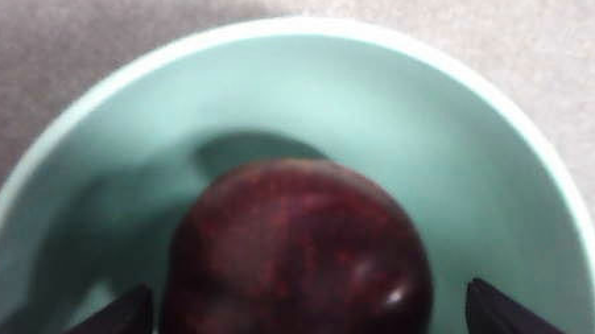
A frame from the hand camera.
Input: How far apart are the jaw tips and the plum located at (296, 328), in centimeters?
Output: 1.9
